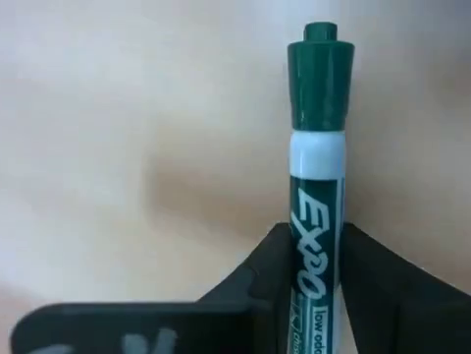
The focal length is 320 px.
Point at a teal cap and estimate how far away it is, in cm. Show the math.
Pixel: (320, 55)
Edges: (320, 23), (320, 130)
Apparent span = 130 - 23 = 107 px
Physical span: about 2.9 cm
Distance from the camera = focal length * physical span / apparent span = 320 * 2.9 / 107 = 8.7 cm
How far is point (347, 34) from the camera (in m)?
0.109
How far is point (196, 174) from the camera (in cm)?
12.4
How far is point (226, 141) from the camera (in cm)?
12.1
